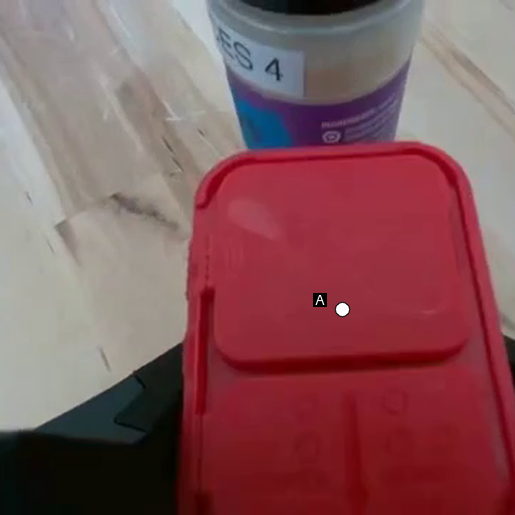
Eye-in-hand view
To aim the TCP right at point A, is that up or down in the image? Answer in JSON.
{"value": "up"}
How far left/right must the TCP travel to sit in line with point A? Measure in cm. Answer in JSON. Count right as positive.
{"right_cm": -0.5}
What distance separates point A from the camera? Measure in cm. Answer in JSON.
{"value_cm": 7.2}
